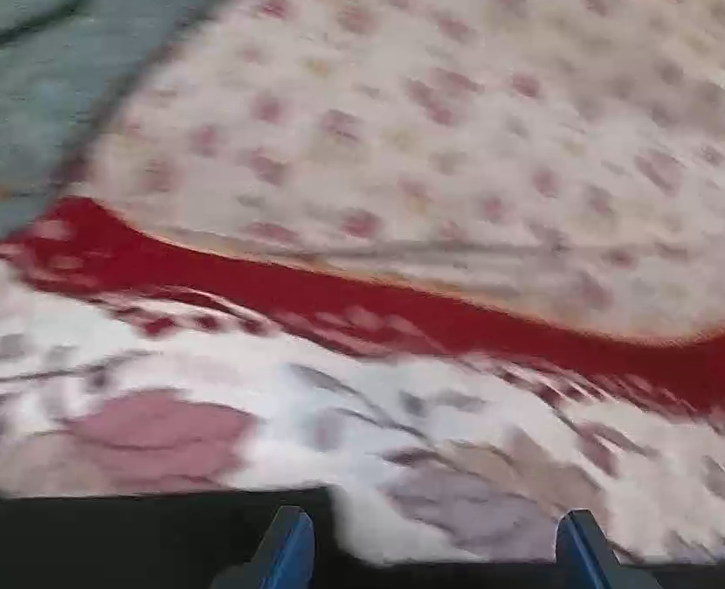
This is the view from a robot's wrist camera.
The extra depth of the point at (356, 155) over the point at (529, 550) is twenty-three centimetres.
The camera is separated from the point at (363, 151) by forty-six centimetres.
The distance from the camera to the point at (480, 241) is forty-seven centimetres.
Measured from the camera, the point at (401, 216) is forty-six centimetres away.
